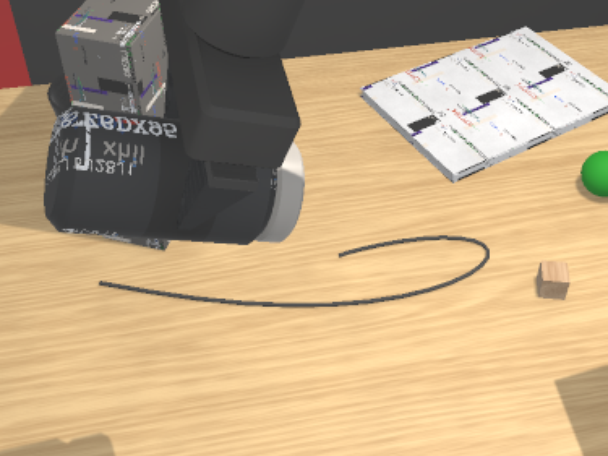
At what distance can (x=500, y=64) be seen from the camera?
0.92 meters

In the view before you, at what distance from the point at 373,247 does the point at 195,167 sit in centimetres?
38.3

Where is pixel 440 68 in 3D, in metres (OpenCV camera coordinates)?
(0.147, -0.171, 0.914)

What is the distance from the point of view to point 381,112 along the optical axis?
875 mm

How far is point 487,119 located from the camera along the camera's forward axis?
0.85 metres

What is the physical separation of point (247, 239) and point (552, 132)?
0.50 m

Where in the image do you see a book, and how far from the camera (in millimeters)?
[490, 101], 873 millimeters

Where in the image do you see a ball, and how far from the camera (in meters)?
(605, 174), 0.759 meters

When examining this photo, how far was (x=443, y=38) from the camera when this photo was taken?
1.36 meters

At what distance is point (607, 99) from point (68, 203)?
2.138 ft

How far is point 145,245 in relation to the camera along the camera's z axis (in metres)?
0.75

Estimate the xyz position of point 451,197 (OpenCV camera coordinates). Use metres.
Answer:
(0.136, -0.028, 0.790)

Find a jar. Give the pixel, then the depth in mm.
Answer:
(148, 182), 400 mm

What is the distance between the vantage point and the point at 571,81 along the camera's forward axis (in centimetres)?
89.7

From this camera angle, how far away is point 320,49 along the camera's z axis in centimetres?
133.4

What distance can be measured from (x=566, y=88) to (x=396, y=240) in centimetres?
28.9

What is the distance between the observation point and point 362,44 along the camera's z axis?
1342 millimetres
